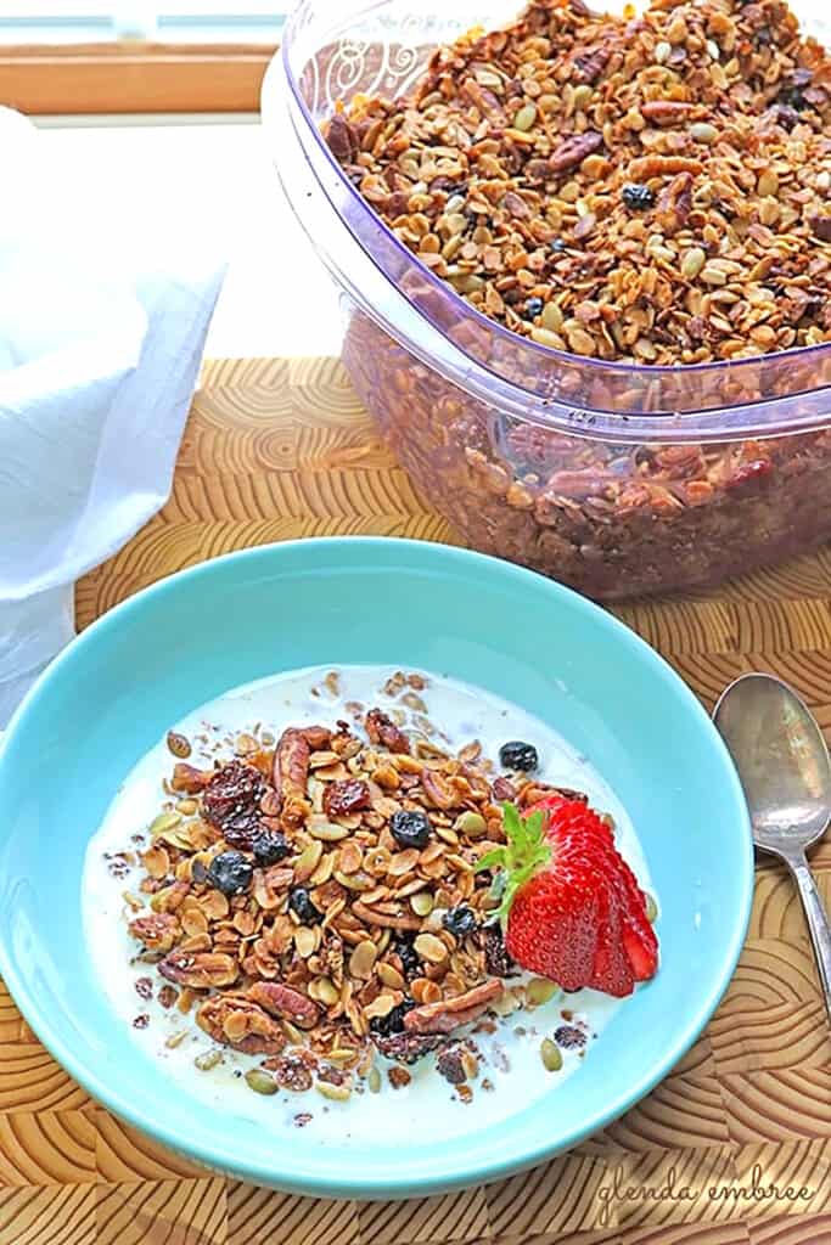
How far off is the sliced strawberry from whoever took this picture? Answer in centimetres.
Answer: 63.0 centimeters
What's the camera depth reading for the pecan half seen at x=453, y=1009? Answer in centimetres.
Answer: 63.7 centimeters
How far is the surface at x=320, y=570 from me, looking through this camera? Answer in centimetres.
Answer: 72.3 centimeters
How far does the surface at x=465, y=565 lie from the point of view of this shot? Answer in centimetres.
Answer: 71.9 centimeters
what is distance of the surface at x=168, y=607 to the camera
Answer in centimetres.
Answer: 71.1 centimeters
How far off is the surface at x=770, y=759 from whoever took this picture? Answer in centimetres.
Answer: 71.6 centimeters
Please compute the straight-line distance between the surface at x=320, y=570 and the sliced strawberry seen at x=571, y=900. Answer in centimetres.
Answer: 14.4 centimeters
